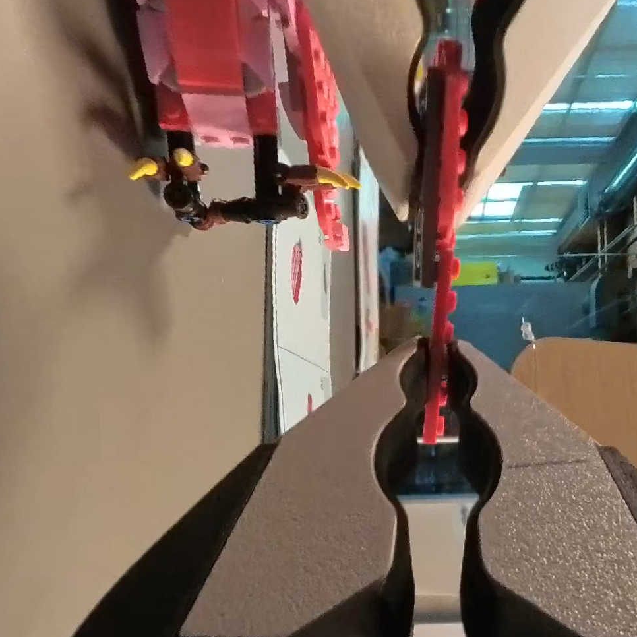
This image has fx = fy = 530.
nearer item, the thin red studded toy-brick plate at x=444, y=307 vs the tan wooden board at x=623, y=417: the thin red studded toy-brick plate
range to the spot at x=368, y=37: 11 centimeters
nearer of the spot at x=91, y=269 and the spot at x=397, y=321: the spot at x=91, y=269
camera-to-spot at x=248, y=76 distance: 17 centimeters
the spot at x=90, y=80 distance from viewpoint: 15 centimeters
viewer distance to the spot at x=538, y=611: 6 centimeters
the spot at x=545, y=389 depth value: 47 centimeters
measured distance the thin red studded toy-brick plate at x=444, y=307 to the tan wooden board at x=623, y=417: 44 centimeters
